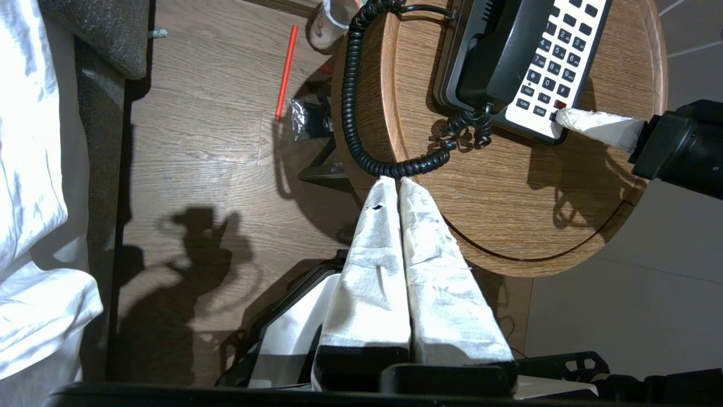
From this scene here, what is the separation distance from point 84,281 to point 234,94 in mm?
616

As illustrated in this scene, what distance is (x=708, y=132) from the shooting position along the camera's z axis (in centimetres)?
27.0

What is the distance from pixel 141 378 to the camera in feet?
2.595

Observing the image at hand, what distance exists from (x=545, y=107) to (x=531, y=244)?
0.493ft

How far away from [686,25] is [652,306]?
623mm

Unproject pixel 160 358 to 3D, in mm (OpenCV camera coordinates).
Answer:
(-459, 341, 807)

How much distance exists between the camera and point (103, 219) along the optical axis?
0.582 m

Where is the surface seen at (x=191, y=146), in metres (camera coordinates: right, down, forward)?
(-0.385, -0.135, 0.805)

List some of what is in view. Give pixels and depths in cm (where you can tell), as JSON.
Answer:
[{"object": "cord", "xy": [349, 113]}, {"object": "red straw", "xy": [287, 70], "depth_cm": 88.5}]

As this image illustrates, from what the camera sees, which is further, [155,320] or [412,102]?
[155,320]

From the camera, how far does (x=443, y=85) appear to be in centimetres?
32.5

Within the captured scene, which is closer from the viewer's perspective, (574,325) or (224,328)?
(224,328)

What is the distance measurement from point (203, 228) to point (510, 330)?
39.69 inches

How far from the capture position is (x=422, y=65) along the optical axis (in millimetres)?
340

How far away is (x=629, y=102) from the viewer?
1.470 ft

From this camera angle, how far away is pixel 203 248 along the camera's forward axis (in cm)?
82.6

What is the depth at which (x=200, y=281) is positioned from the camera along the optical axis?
2.719 ft
